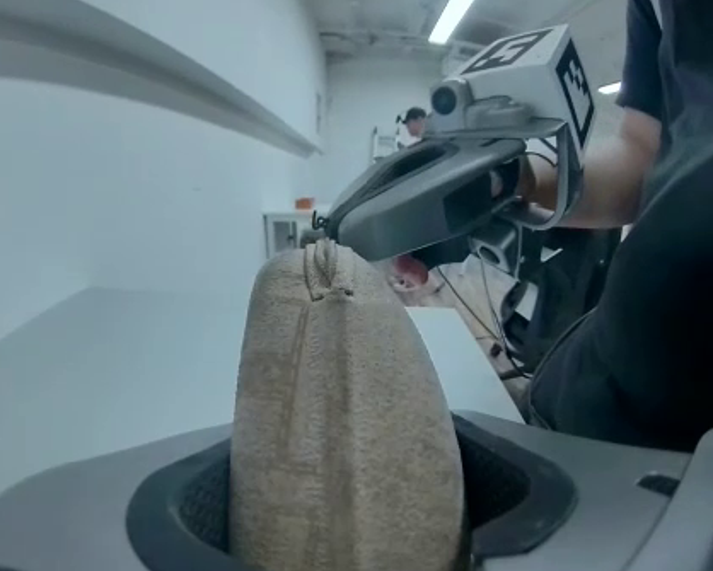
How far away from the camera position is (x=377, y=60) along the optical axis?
11.738ft

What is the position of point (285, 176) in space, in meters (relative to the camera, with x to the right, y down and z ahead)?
(-0.754, -1.176, 2.590)

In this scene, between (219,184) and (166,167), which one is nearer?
(166,167)

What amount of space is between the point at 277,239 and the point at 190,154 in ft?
4.580

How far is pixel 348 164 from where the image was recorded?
160.55 inches

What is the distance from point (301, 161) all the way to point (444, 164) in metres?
3.555

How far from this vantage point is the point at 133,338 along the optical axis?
386mm

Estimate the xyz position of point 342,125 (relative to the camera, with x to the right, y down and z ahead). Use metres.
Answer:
(-0.230, -2.707, 3.938)

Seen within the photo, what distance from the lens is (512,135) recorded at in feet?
0.368

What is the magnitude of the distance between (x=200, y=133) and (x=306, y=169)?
267.4 cm

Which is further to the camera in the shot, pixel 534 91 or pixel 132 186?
pixel 132 186

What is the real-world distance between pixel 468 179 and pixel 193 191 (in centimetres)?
132.3

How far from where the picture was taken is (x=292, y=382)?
74 mm

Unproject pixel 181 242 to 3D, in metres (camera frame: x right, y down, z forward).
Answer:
(-0.787, -0.194, 1.019)

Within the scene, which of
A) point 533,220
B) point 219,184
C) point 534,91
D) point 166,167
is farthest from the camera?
point 219,184

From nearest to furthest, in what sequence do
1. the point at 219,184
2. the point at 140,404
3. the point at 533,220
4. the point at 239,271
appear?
the point at 533,220 < the point at 140,404 < the point at 219,184 < the point at 239,271

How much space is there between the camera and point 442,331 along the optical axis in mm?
454

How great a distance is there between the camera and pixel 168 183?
34.24 inches

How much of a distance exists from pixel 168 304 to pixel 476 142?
64.5 cm

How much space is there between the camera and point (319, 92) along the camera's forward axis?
3292mm

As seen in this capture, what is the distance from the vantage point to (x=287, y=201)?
2780 millimetres

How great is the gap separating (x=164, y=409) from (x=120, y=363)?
152mm

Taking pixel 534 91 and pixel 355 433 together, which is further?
pixel 534 91
